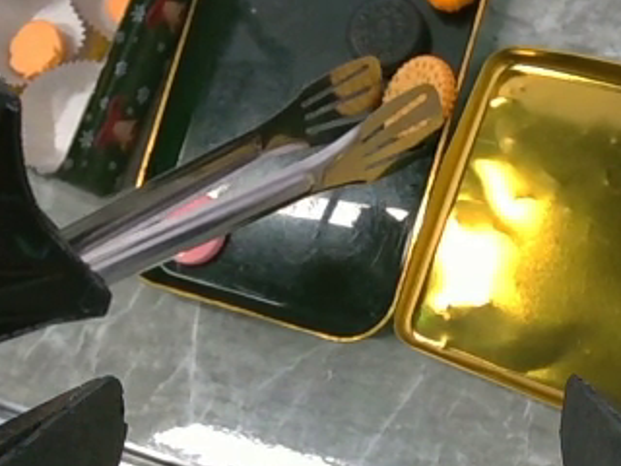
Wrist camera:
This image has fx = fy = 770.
Seen from the camera, the point at (305, 299) lies at a depth of 44.5 cm.
From where the picture was taken, the point at (144, 20) is about 48.3 cm away.
Between the point at (37, 270) and the point at (247, 274), the one closer to the camera is the point at (37, 270).
